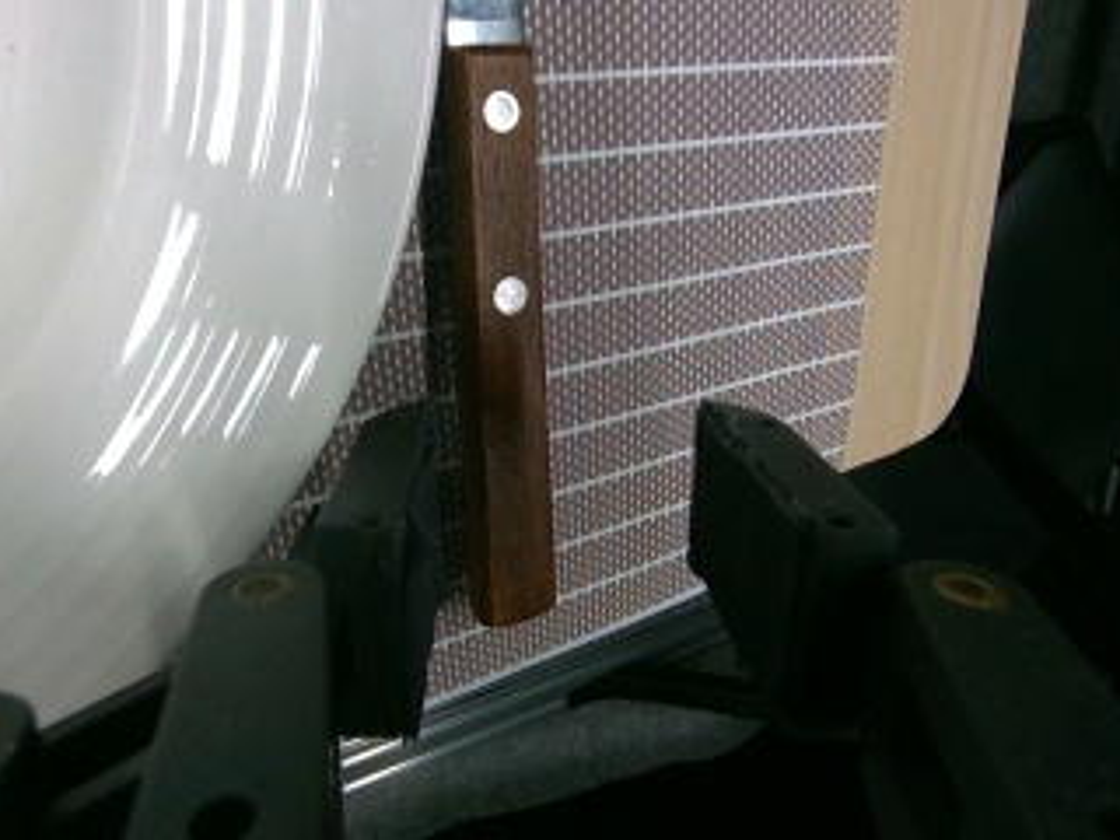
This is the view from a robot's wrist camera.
To bring the white plate located at [89, 187] to the middle of the view, should the image content be dragged left or right? right
To move the white plate located at [89, 187] to the centre of the picture, should it be slid right or left? right
